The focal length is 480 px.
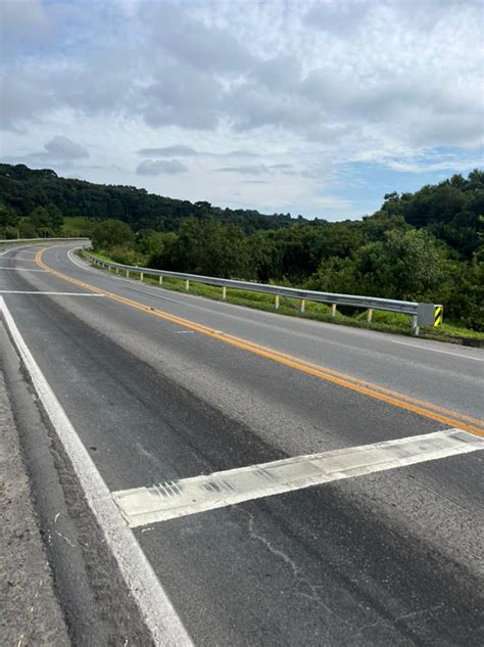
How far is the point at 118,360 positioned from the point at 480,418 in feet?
17.3

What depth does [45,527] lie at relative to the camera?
10.1 ft

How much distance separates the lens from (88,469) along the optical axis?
389cm

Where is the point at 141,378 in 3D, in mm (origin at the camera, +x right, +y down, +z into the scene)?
(-1412, 774, 6715)

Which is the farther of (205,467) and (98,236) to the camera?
(98,236)

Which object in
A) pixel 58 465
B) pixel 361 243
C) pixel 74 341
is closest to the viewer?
pixel 58 465

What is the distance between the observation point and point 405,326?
15219 millimetres

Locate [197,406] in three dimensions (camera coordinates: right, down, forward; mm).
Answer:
(-517, 963, 5570)

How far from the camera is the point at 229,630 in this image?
89.7 inches

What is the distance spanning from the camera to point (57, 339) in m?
9.22

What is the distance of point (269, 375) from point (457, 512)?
3.97 metres

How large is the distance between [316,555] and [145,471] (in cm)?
161

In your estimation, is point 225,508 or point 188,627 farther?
point 225,508

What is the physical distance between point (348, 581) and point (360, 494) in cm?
101

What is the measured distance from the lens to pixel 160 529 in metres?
3.06

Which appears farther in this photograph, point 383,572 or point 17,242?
point 17,242

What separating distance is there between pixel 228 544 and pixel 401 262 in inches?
1016

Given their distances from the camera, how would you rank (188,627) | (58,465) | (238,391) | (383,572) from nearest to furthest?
(188,627)
(383,572)
(58,465)
(238,391)

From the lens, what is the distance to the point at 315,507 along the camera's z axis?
11.1 ft

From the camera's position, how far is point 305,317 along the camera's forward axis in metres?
16.8

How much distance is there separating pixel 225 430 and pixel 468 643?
2870 millimetres

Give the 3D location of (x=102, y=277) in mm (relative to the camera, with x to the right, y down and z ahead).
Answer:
(-9122, -3007, 31297)

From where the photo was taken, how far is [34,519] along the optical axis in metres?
3.15
